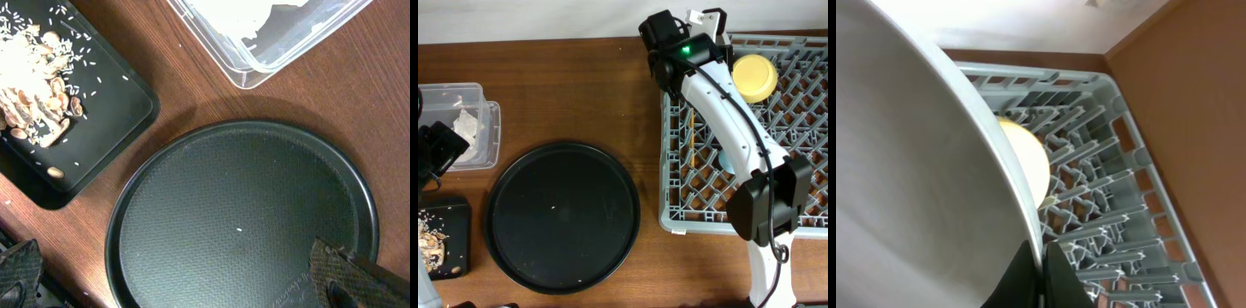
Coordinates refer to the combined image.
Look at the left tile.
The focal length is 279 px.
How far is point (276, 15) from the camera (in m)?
0.319
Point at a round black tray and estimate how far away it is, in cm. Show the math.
Location: (236, 213)
Edge pixels: (112, 214), (377, 214)
Apparent span = 377 - 112 = 265 px
Real span: about 34.5 cm
Depth = focal length * real span / apparent span = 279 * 34.5 / 265 = 36.3 cm
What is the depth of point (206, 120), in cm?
34.6
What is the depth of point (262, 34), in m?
0.323
